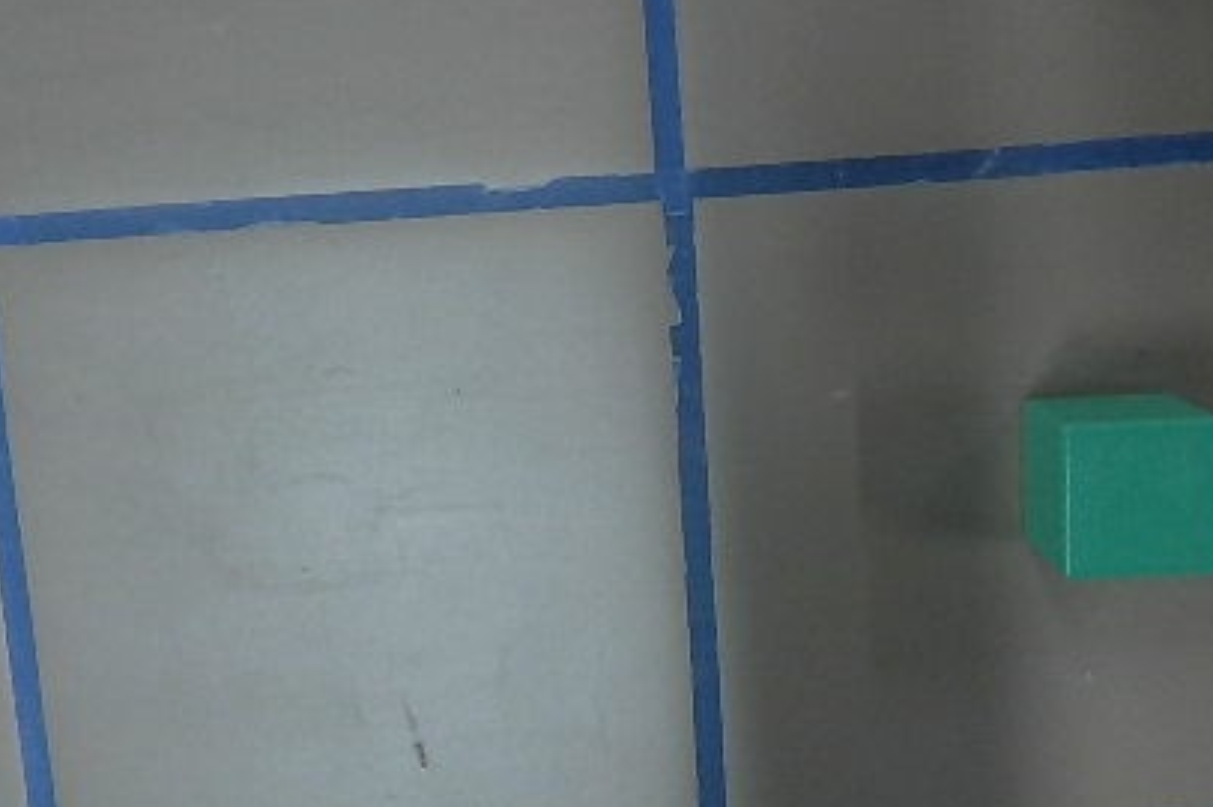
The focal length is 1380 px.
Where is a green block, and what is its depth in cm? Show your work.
Position in the image: (1121, 464)
Opposite edges: (1123, 396), (1123, 575)
Apparent size = 575 - 396 = 179 px
Real size ≈ 5.8 cm
Distance = focal length * real size / apparent size = 1380 * 5.8 / 179 = 44.7 cm
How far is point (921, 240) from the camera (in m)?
0.461
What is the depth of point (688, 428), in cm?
47.2
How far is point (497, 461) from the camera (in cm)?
47.6
